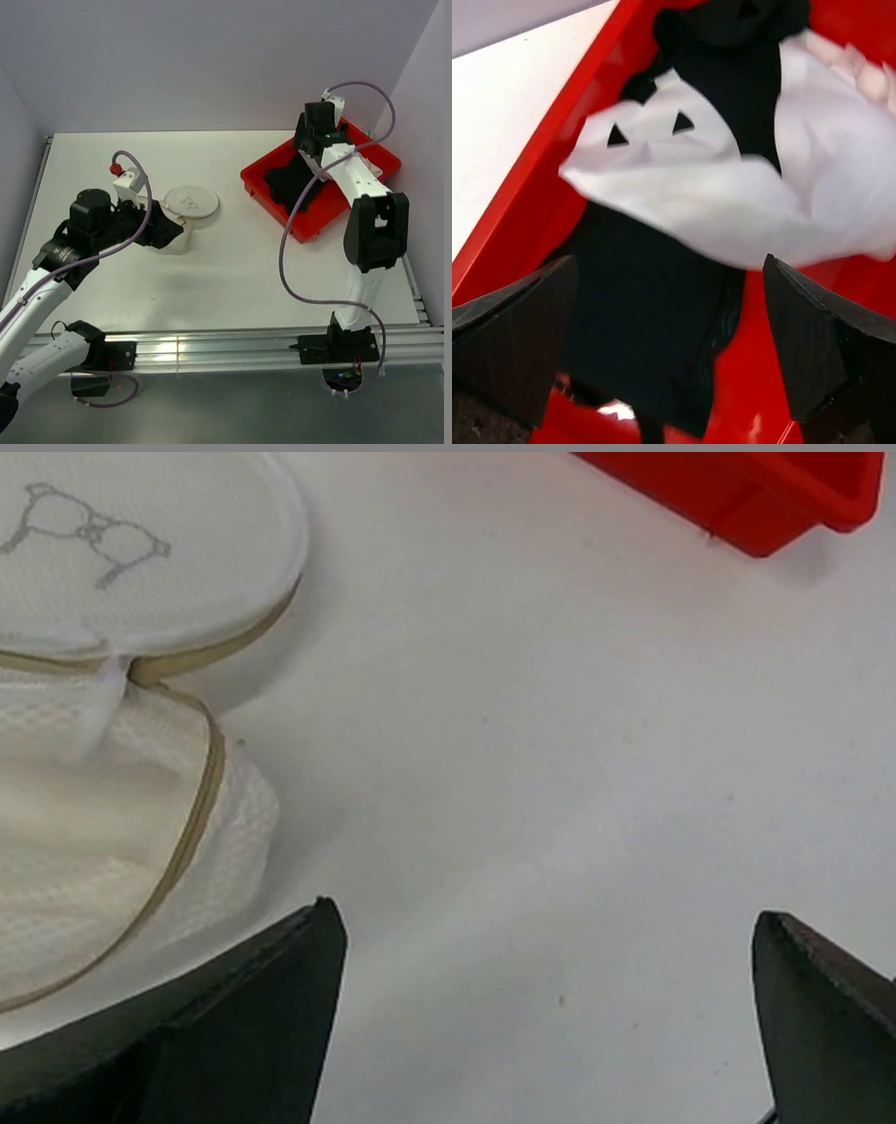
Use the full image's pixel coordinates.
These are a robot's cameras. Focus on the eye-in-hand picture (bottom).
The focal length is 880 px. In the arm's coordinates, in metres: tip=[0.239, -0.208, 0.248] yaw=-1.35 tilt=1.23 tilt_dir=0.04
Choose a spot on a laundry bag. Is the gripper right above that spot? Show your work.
Laundry bag: pixel (23, 840)
Spot straight below the gripper: (308, 1023)
Gap right in the picture ≈ -0.110 m
Gap up in the picture ≈ 0.061 m
Picture right, in the arm's axes = (cos(yaw), sin(yaw)) = (cos(-1.35), sin(-1.35)) = (0.219, -0.976)
Picture up, in the arm's axes = (-sin(yaw), cos(yaw)) = (0.976, 0.219)
Move = gap right * picture right + gap up * picture up = -0.110 * (0.219, -0.976) + 0.061 * (0.976, 0.219) = (0.035, 0.121) m
Target = tip + move = (0.239, -0.208) + (0.035, 0.121) = (0.274, -0.087) m
Length of the move = sqrt(0.035^2 + 0.121^2) = 0.126 m
Lined up (within 0.02 m)? 0.126 >= 0.02, so no
